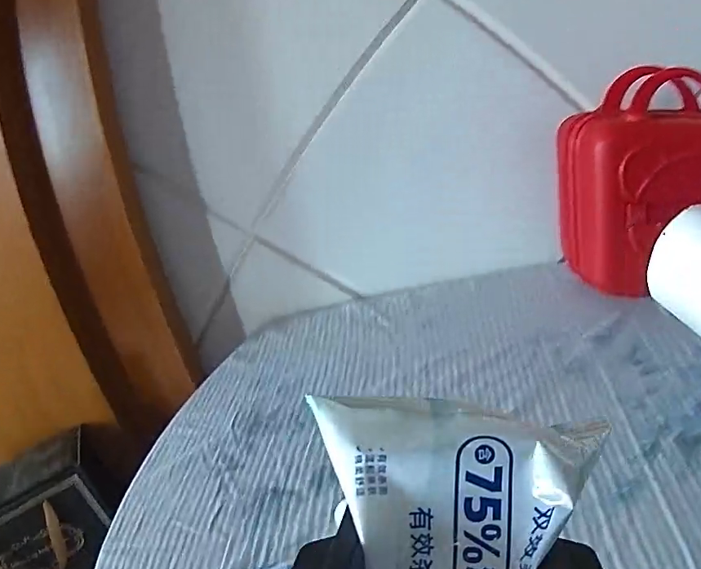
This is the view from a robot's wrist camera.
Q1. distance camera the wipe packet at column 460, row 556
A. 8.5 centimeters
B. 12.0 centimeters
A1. A.

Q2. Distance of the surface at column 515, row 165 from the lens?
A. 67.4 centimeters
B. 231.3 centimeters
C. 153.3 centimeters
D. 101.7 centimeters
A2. A.

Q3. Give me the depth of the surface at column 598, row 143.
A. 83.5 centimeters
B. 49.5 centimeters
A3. B.

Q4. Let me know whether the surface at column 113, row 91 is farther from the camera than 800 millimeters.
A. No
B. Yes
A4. A.

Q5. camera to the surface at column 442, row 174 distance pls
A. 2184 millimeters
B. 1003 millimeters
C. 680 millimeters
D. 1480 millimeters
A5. C.

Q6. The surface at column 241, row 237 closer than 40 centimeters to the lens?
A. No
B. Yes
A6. A.

